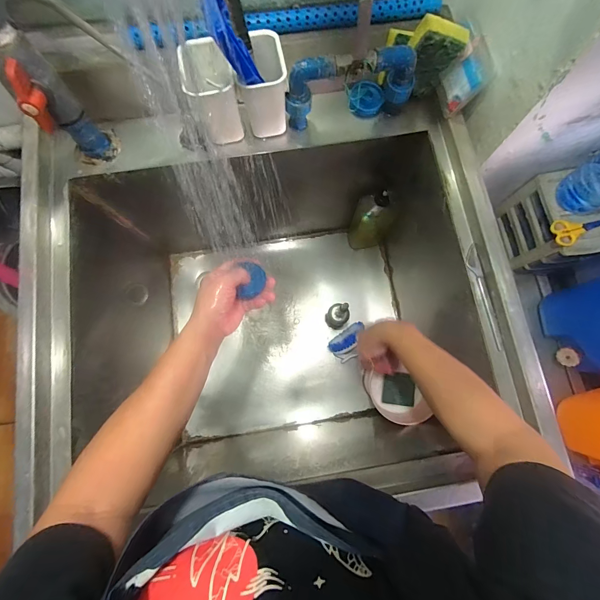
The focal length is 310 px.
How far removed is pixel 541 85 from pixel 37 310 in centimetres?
76.0

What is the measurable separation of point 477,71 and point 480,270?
0.982 ft

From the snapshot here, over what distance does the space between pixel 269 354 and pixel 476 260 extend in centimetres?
57.6

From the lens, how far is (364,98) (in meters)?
0.544

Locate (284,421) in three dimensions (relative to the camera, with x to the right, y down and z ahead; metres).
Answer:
(-0.039, 0.326, 0.843)

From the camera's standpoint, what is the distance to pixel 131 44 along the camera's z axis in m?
0.482

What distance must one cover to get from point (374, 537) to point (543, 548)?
0.111 metres

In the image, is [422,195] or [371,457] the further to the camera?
[422,195]

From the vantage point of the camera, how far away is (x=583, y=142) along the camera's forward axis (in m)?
0.517

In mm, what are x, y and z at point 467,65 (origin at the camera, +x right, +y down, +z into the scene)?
(257, -358, 464)

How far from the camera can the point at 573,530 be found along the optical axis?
20.9 centimetres

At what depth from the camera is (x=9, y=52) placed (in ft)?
1.254

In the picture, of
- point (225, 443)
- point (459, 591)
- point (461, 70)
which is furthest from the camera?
point (225, 443)

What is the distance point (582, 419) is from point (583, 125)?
622mm

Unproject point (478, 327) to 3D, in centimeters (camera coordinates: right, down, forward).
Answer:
(28.3, 4.3, 48.3)

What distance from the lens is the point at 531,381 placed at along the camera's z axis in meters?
0.429

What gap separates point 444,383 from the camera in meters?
0.384

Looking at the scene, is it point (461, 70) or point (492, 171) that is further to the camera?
point (492, 171)

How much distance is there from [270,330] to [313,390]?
0.672 ft

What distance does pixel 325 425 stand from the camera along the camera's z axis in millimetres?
835

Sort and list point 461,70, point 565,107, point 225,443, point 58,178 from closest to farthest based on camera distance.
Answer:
point 565,107 < point 461,70 < point 58,178 < point 225,443

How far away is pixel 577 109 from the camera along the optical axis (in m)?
0.423

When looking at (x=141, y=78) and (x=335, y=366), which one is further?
(x=335, y=366)
